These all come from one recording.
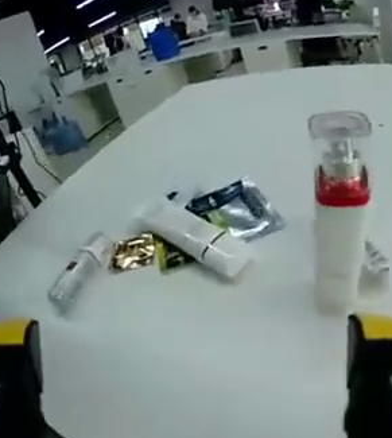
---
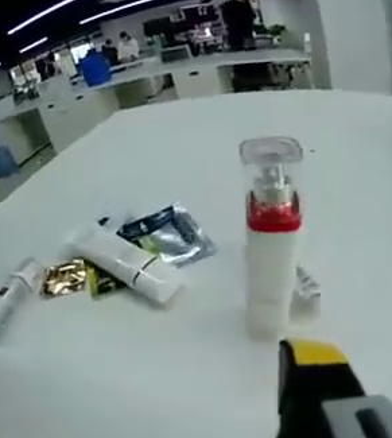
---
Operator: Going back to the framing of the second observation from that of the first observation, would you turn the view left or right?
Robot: right
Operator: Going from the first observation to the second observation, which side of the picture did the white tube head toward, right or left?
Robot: left
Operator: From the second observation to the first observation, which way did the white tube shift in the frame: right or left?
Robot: right
